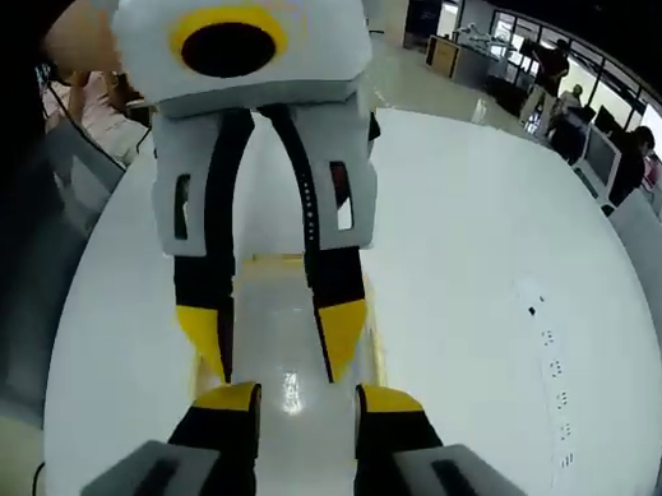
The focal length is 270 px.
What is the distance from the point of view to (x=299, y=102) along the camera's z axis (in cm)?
9.2

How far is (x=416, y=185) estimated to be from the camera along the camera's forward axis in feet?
1.25

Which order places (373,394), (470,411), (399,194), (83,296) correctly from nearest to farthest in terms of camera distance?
(373,394) → (470,411) → (83,296) → (399,194)

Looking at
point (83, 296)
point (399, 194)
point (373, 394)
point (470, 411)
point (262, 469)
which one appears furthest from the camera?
point (399, 194)

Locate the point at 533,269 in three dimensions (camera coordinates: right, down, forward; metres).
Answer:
(0.296, 0.028, 0.307)

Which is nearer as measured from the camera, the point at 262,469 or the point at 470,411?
the point at 262,469

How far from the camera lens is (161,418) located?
0.16 metres

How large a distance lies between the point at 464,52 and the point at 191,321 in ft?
15.52

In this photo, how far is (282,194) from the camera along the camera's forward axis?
0.34 metres

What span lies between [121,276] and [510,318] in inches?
18.07

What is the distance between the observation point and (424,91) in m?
2.75

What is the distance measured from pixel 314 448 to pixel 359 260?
16.7 cm

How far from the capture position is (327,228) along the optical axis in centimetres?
10.5

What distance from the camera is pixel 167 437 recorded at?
15.3 centimetres

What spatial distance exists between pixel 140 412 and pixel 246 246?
0.21 metres

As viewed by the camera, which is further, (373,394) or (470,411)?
(470,411)

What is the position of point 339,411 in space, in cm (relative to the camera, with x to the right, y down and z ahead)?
(1.0, 13.4, 19.3)

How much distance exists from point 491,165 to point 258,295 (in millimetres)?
506

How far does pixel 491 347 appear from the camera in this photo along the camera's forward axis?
235 mm

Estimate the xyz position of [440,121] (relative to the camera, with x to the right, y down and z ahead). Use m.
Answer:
(0.269, -0.302, 0.558)

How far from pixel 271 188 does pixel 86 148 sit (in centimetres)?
32.3

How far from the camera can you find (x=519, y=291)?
28.3 centimetres

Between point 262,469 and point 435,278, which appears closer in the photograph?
point 262,469
